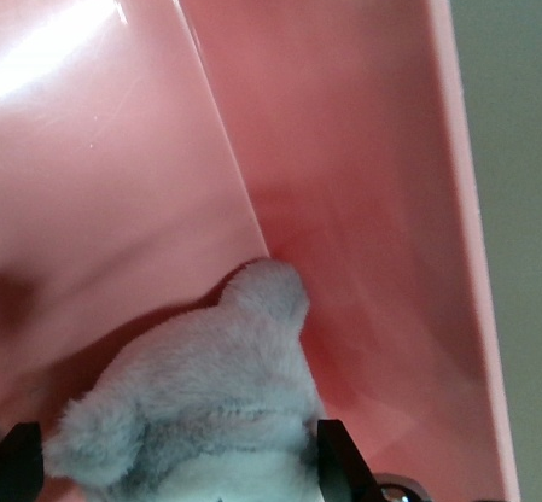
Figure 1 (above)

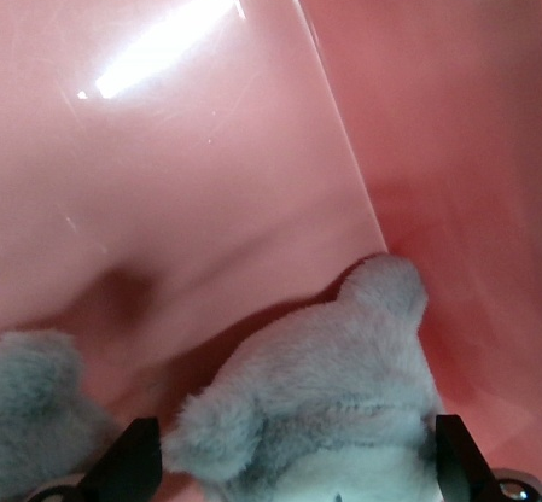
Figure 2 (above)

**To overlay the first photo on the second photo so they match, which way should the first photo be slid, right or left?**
right

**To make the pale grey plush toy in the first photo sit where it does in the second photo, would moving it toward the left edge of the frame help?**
no

